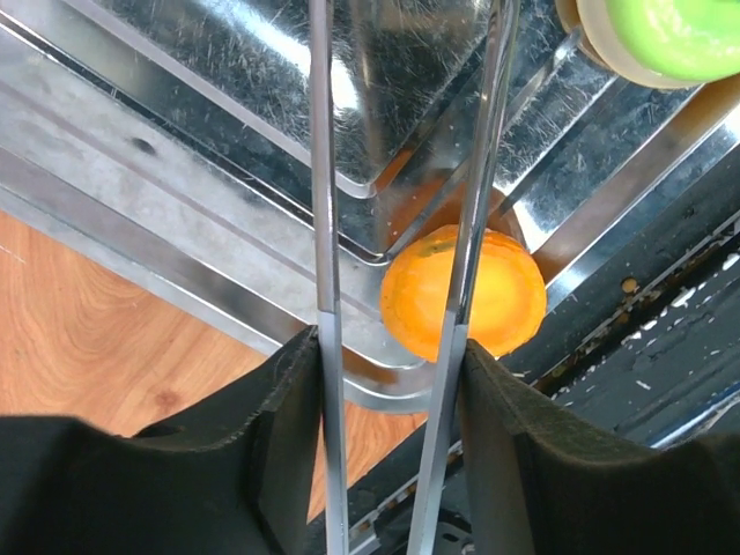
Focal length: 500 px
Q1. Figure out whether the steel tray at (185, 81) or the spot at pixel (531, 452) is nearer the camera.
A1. The spot at pixel (531, 452)

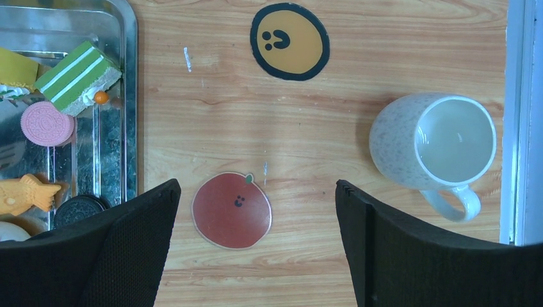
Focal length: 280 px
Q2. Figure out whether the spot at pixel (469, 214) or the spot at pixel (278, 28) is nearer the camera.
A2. The spot at pixel (469, 214)

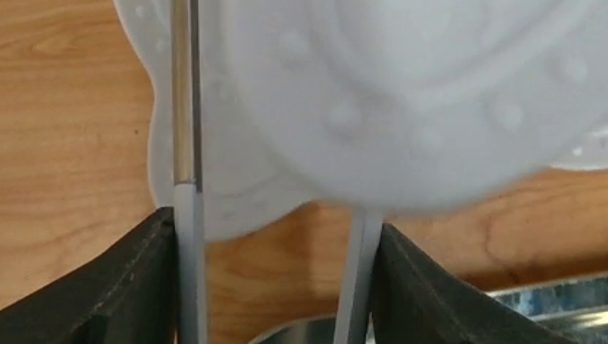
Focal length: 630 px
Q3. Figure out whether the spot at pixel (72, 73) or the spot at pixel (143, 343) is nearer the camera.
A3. The spot at pixel (143, 343)

